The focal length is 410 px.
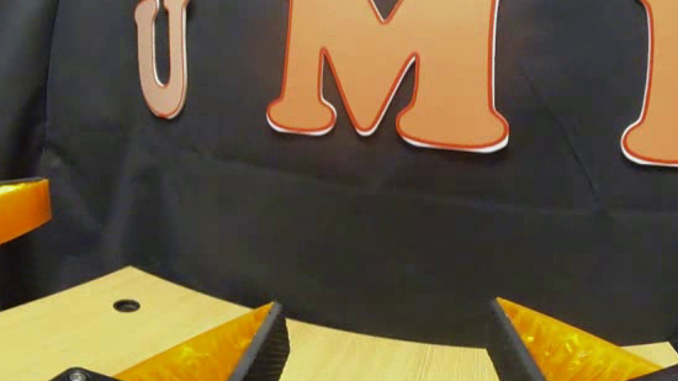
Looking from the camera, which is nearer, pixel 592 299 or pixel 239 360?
pixel 239 360

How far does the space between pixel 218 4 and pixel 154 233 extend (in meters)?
0.586

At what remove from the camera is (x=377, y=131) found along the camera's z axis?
54.9 centimetres

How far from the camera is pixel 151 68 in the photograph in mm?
730

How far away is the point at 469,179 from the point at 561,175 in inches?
5.08

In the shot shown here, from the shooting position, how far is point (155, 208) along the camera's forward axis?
2.717 feet

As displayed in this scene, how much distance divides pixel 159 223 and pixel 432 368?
651mm

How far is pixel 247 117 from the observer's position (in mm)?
639

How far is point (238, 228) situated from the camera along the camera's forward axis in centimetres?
71.5

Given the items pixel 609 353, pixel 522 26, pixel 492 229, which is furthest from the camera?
pixel 492 229

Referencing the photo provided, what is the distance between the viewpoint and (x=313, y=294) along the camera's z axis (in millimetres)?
686

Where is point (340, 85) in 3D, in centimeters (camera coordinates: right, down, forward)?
(0.1, -16.9, 54.8)

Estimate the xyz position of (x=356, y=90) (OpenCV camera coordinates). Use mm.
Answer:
(24, -158, 539)

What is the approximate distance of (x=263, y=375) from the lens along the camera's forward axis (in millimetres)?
121

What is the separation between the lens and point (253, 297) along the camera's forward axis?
75.0 centimetres

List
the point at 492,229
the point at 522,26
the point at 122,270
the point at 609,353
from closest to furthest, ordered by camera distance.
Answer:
the point at 609,353 → the point at 522,26 → the point at 492,229 → the point at 122,270

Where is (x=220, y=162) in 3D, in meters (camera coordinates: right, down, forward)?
(-0.215, -0.053, 0.692)

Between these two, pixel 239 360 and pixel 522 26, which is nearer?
pixel 239 360

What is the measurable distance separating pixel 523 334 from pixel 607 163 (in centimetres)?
44.6

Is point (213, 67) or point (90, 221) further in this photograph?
point (90, 221)

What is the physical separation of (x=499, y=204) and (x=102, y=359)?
0.663 meters

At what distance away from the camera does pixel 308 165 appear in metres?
0.612

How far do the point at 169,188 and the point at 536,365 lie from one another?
31.60 inches
